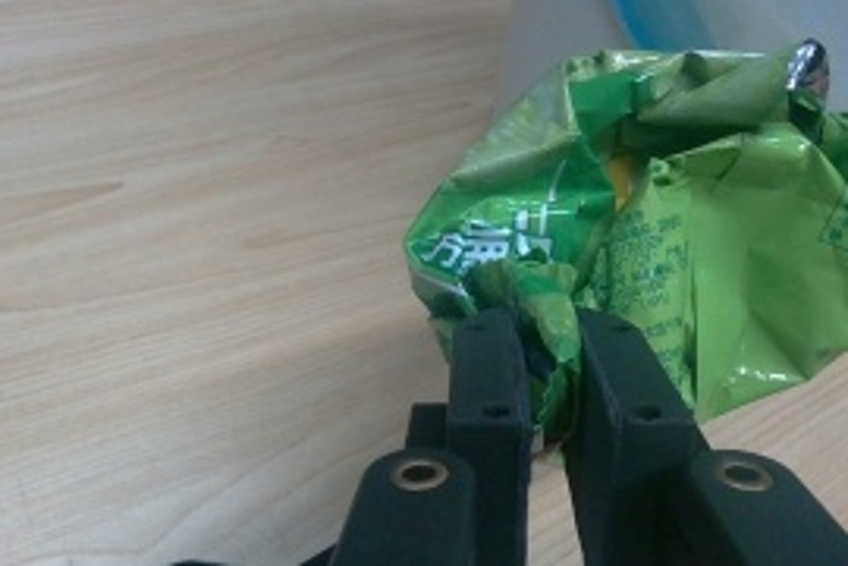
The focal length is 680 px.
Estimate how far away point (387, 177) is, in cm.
31.6
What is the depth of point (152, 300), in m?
0.253
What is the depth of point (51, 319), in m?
0.241
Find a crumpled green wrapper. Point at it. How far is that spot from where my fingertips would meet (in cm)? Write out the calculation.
Where the fingertips would meet: at (535, 391), depth ~ 11.4 cm
Crumpled green wrapper: at (705, 224), depth ~ 12.2 cm
Ahead = object depth - fingertip depth = 12.2 - 11.4 = 0.8 cm
Right of the fingertips ~ 3.1 cm
Down from the fingertips ~ -2.9 cm
Distance = sqrt(ahead**2 + right**2 + down**2) = sqrt(0.8**2 + 3.1**2 + (-2.9)**2) = 4.3 cm
